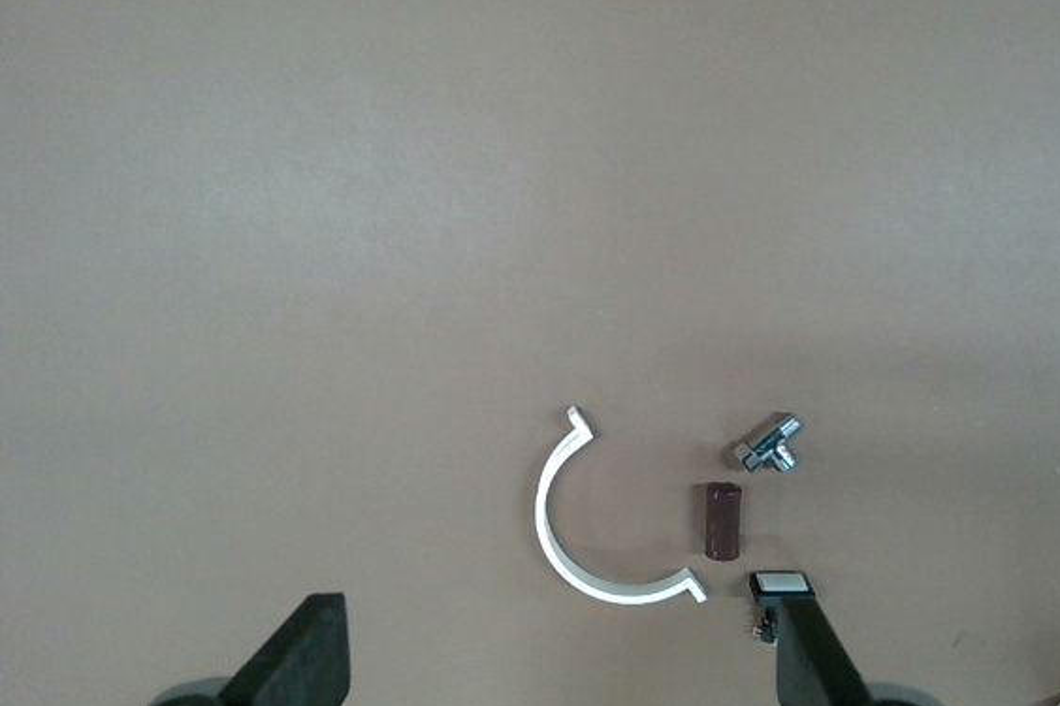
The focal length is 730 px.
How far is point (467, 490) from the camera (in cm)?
62.6
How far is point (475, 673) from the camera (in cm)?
64.8
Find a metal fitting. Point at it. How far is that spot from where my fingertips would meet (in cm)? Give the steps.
Where the fingertips would meet: pixel (562, 637), depth ≈ 16.4 cm
Metal fitting: pixel (763, 447), depth ≈ 61.1 cm
Forward = object depth - fingertip depth = 61.1 - 16.4 = 44.7 cm
Right of the fingertips ≈ 14.0 cm
Down from the fingertips ≈ 0.9 cm
Total distance = √(forward² + right² + down²) = √(44.7² + 14.0² + 0.9²) = 46.8 cm
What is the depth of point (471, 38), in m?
0.576
